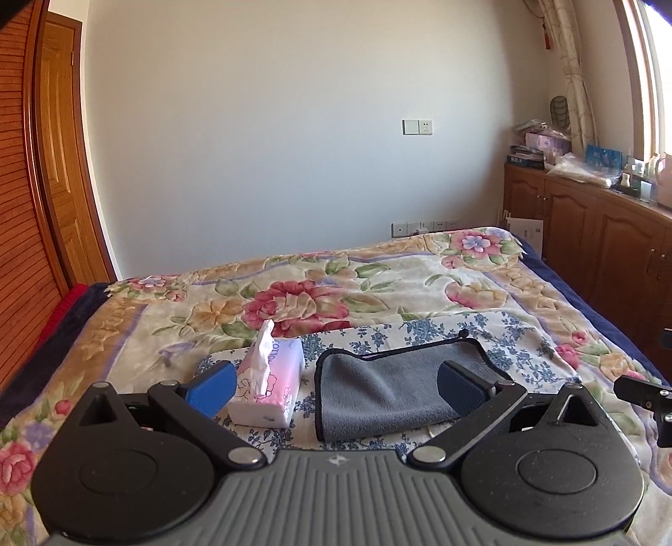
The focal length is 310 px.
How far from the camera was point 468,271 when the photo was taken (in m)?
0.82

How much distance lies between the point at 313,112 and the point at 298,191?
0.42 metres

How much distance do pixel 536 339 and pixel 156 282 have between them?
3.369 feet

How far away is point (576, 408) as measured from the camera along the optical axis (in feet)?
0.24

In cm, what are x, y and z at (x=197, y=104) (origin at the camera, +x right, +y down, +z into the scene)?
(-71.3, -93.9, 124.8)

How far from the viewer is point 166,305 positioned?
2.492ft

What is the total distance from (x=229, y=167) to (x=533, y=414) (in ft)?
5.35

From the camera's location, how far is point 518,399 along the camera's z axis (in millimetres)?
81

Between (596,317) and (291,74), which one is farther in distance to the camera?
(291,74)

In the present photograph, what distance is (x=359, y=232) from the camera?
1.68 m

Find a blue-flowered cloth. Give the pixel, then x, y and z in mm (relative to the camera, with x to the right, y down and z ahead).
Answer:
[517,340], at (330, 92, 509)

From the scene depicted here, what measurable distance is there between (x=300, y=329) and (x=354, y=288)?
0.690 feet

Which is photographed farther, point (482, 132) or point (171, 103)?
point (482, 132)

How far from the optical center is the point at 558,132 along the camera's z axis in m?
1.18

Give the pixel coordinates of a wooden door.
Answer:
[59, 147]

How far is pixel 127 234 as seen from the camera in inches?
59.23

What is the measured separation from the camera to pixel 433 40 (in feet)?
3.96

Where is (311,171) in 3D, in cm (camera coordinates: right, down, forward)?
(-14.3, -60.3, 150.1)

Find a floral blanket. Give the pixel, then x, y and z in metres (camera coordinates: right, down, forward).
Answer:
(294, 294), at (-0.112, 0.008, 0.785)

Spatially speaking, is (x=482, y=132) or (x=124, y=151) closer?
(x=124, y=151)

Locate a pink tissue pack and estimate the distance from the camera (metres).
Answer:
[271,384], 0.403 metres
